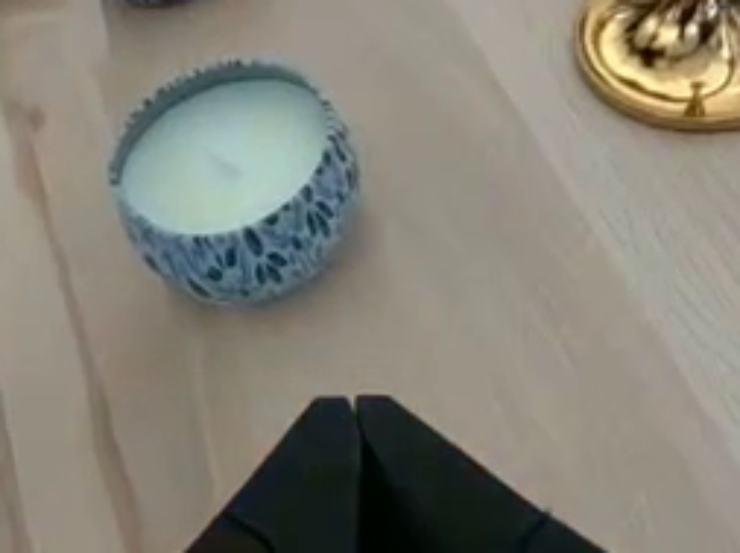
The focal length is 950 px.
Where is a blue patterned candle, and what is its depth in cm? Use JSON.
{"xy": [235, 177], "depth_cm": 23.4}
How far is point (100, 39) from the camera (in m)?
0.57
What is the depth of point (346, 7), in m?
0.30
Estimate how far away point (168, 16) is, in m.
0.32
